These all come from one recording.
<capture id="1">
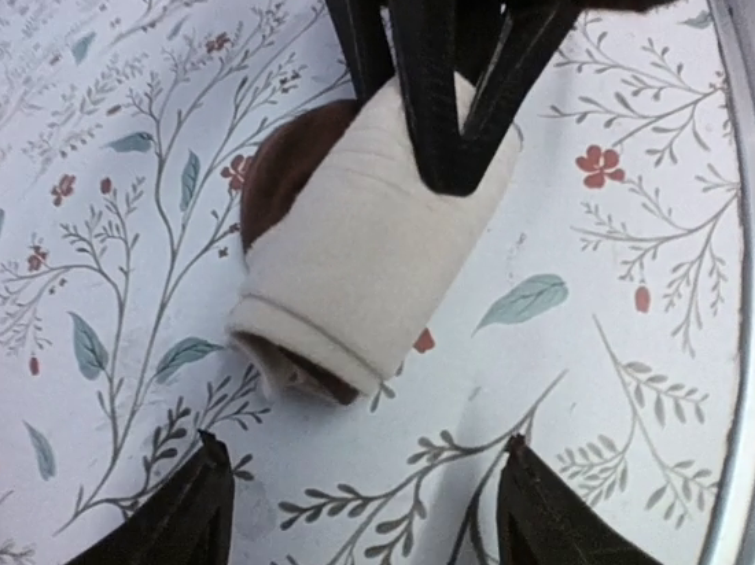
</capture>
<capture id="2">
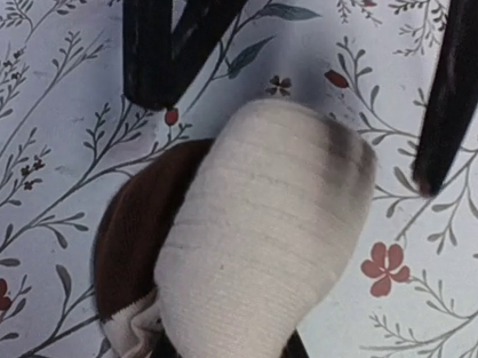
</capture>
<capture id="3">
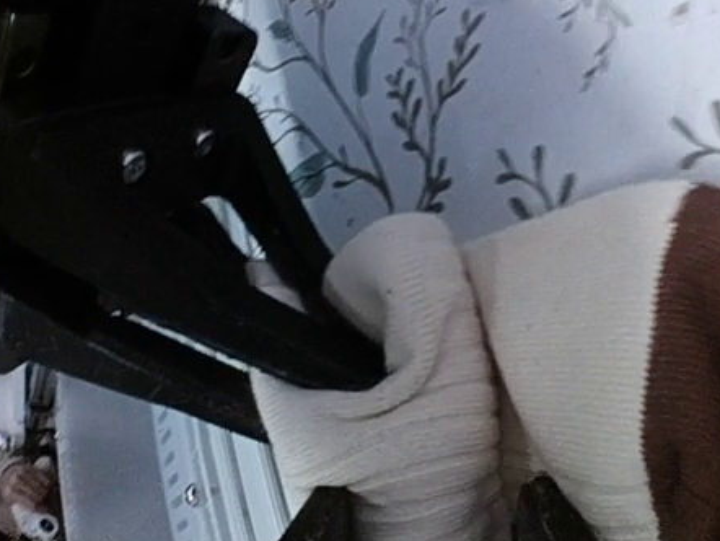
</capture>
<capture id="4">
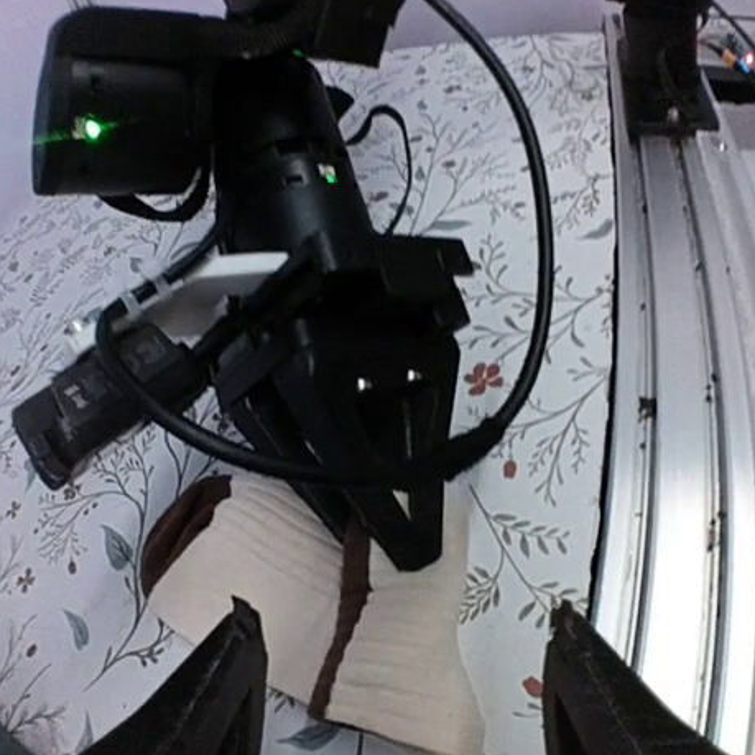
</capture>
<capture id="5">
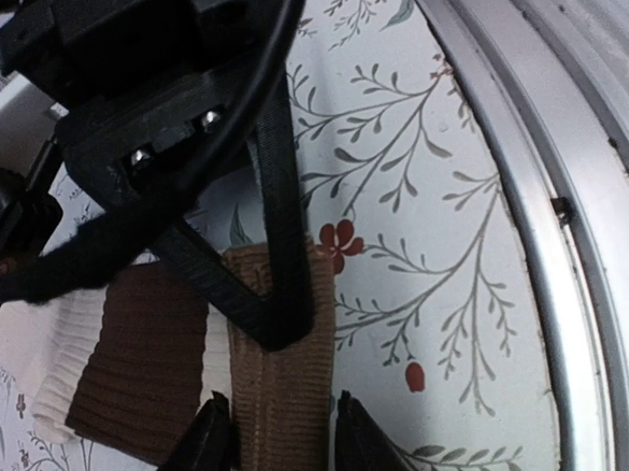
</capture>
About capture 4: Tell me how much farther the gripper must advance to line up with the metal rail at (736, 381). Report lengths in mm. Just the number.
127
